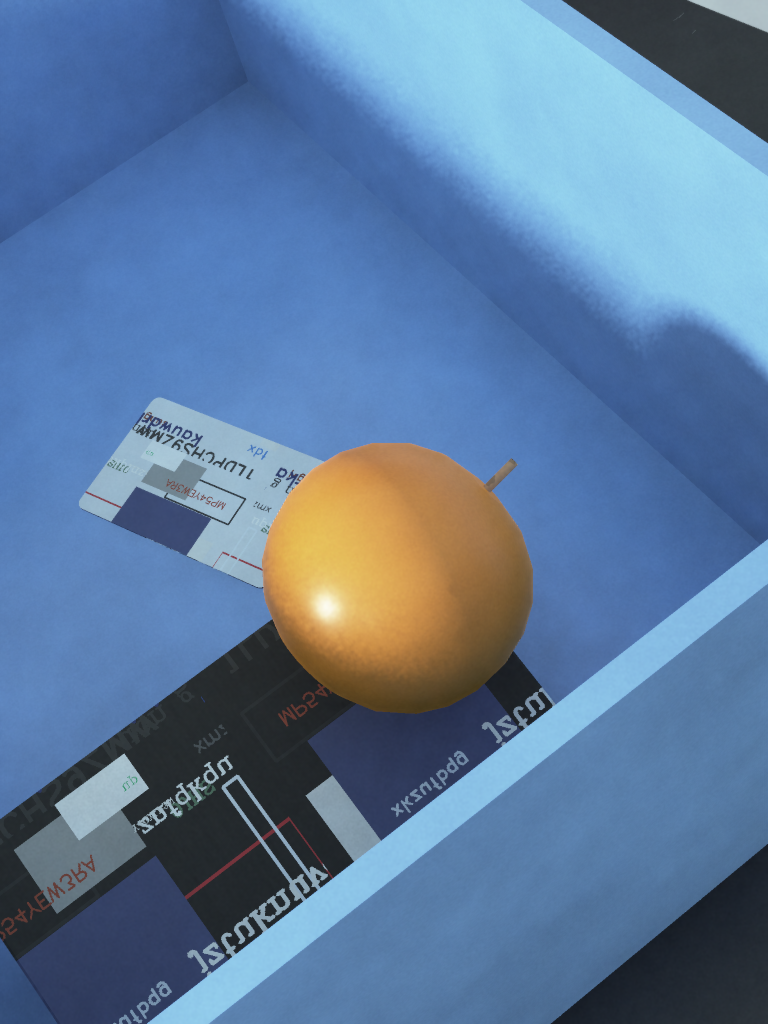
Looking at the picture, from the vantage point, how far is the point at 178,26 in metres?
0.592

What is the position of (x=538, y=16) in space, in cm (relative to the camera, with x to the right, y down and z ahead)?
(4.0, -12.9, 37.2)

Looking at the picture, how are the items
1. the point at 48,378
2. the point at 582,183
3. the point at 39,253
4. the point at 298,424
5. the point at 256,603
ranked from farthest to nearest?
the point at 39,253, the point at 48,378, the point at 298,424, the point at 256,603, the point at 582,183

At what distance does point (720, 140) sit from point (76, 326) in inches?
12.40

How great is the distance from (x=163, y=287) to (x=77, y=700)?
181mm

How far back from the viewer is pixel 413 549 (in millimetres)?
341

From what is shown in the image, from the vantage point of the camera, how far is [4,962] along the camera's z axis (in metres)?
0.443

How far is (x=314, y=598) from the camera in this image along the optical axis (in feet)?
1.139

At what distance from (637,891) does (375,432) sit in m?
0.210

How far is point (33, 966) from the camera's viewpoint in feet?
1.259

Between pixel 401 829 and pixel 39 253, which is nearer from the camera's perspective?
pixel 401 829

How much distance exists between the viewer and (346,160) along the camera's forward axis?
1.914 feet

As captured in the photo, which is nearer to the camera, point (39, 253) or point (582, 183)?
point (582, 183)

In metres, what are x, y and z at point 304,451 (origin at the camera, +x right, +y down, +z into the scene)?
(-0.029, -0.022, 0.521)

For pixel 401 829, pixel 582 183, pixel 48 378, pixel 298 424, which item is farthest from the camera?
pixel 48 378

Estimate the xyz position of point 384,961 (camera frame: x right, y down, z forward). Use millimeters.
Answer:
(0, 90, 286)

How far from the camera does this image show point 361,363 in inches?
21.14

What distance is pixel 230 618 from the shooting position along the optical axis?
491 mm

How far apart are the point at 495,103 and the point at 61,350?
0.224 m

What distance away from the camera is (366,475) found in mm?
353

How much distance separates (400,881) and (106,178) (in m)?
0.432

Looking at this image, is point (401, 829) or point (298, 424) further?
point (298, 424)

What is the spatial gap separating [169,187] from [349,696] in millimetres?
319
